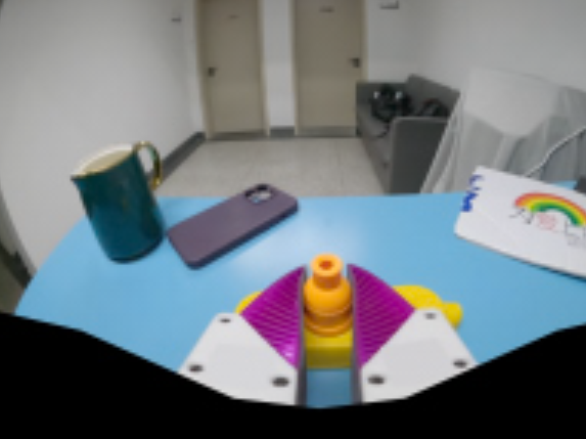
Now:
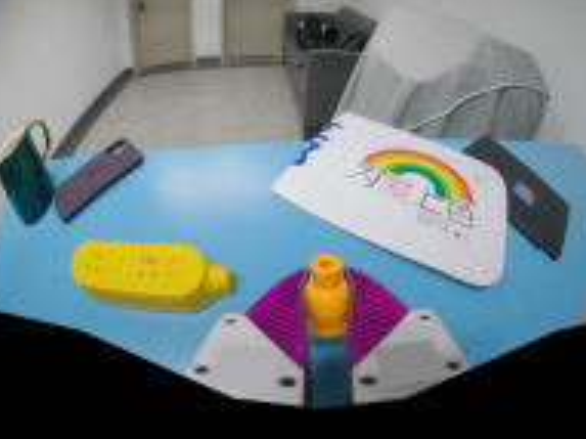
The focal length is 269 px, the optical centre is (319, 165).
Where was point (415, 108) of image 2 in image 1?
[517, 163]
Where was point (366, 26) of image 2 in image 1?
[439, 92]
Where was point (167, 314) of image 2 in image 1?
hidden
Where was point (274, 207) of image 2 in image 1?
[461, 249]
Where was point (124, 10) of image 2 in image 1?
[193, 73]
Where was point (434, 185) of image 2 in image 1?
[568, 217]
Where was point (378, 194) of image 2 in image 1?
[536, 229]
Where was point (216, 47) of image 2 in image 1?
[291, 118]
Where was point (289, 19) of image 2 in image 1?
[362, 90]
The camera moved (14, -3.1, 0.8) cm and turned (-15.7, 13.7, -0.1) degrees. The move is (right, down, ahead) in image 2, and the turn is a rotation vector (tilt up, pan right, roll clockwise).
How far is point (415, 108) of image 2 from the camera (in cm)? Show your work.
Match in image 1: (517, 163)
Lens distortion: too large to triangulate
Estimated depth ~ 69.2 cm
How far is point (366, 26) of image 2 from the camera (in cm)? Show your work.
Match in image 1: (439, 92)
Lens distortion: too large to triangulate
Estimated depth ~ 213.6 cm
